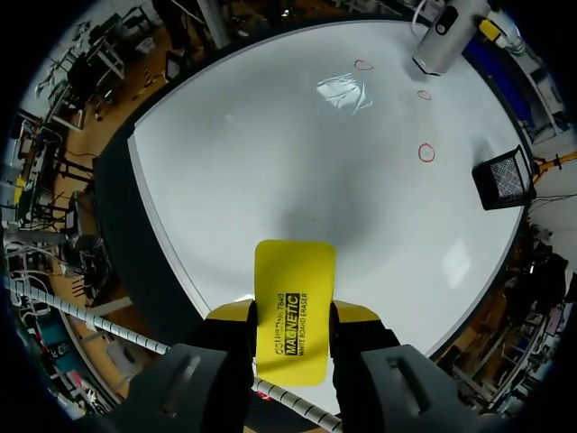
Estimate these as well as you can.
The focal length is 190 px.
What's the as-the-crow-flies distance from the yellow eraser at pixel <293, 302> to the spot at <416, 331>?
21.3 centimetres
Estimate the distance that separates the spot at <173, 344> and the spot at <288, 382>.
20.7 centimetres
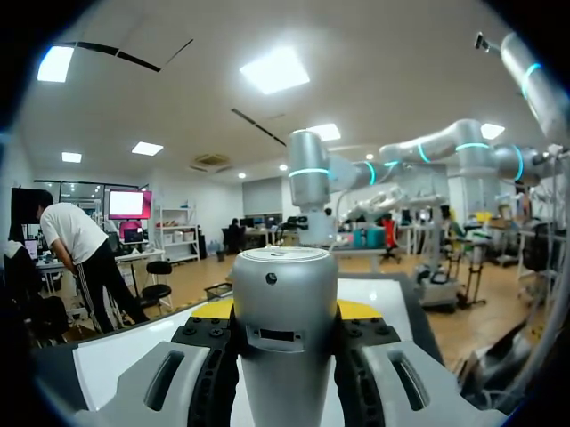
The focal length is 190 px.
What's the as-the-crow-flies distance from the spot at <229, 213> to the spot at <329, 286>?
624.8 centimetres
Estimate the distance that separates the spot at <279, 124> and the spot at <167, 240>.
372.9 centimetres
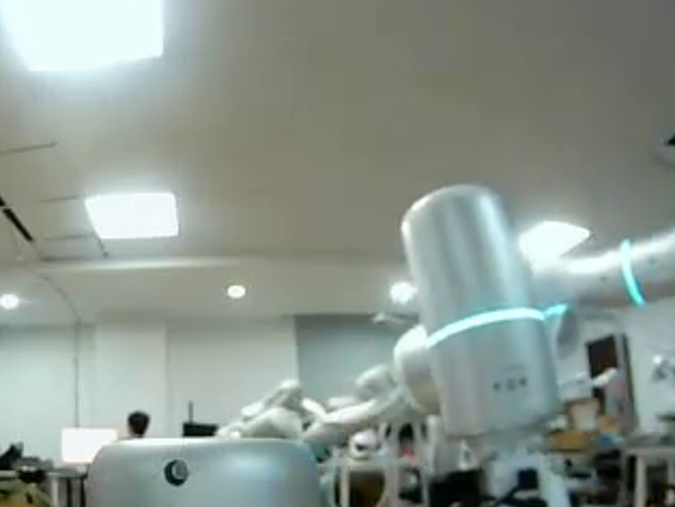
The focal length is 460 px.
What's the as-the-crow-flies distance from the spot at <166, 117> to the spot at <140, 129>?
16.9 centimetres
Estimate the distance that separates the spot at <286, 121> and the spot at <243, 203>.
91.0 centimetres
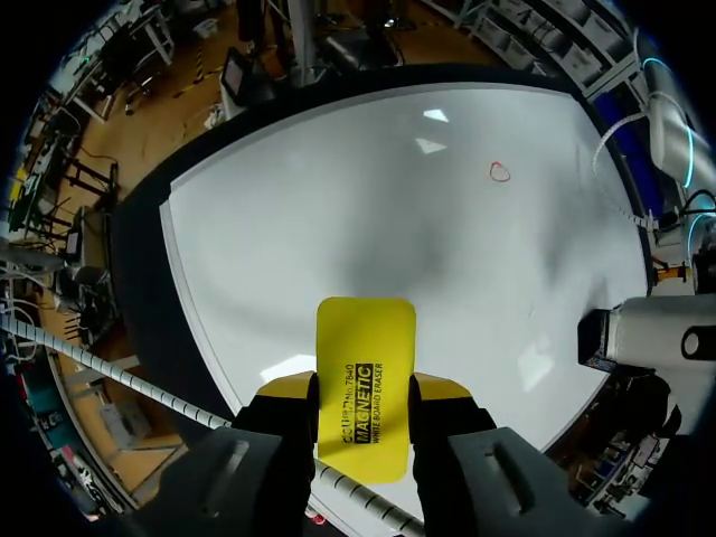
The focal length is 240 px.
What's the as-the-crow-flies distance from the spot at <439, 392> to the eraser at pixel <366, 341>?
3.8 centimetres
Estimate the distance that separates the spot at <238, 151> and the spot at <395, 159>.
17.2 centimetres
